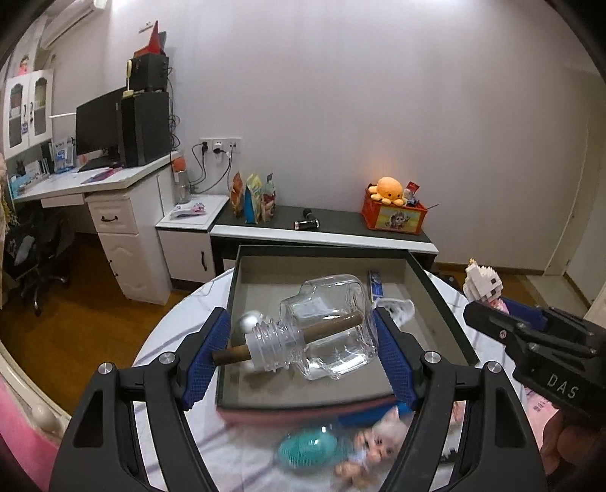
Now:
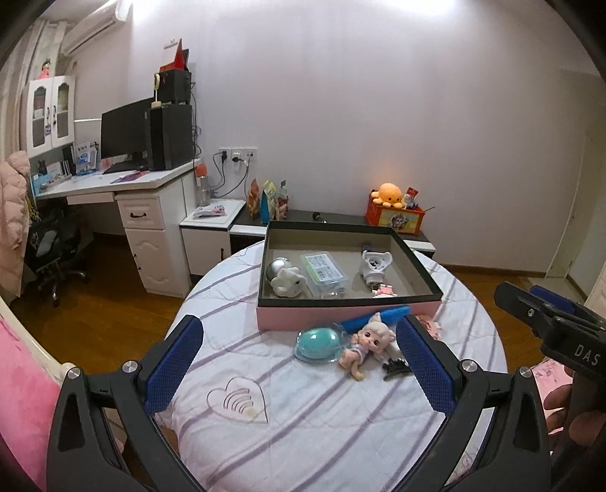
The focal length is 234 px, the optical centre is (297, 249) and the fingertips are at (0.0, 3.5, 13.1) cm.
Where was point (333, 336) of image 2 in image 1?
[329, 442]
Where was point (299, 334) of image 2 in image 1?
[282, 439]
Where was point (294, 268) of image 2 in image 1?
[273, 327]
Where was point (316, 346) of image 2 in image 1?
[306, 459]
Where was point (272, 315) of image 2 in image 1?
[241, 415]
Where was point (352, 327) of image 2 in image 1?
[355, 422]
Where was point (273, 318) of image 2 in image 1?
[243, 417]
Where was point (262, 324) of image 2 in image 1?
[228, 421]
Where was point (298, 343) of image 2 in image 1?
[280, 451]
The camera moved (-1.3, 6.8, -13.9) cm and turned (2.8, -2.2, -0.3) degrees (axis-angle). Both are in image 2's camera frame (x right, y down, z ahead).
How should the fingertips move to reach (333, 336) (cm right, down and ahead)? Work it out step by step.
In image 1: (329, 442)
Lens distortion: too large to triangulate
Depth ≈ 27.8 cm
Right of the camera ≈ 4.6 cm
Down from the camera ≈ 11.1 cm
Offset = (right, down, depth) - fingertips = (4.6, 11.1, 27.8) - (0.0, 3.5, 13.1) = (4.6, 7.6, 14.7) cm
Between the fingers? no
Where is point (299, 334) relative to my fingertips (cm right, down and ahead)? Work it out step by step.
In image 1: (282, 439)
Lens distortion: too large to triangulate
Depth ≈ 28.8 cm
Right of the camera ≈ 0.4 cm
Down from the camera ≈ 11.1 cm
Offset = (right, down, depth) - fingertips = (0.4, 11.1, 28.8) - (0.0, 3.5, 13.1) = (0.4, 7.6, 15.7) cm
Between the fingers? no
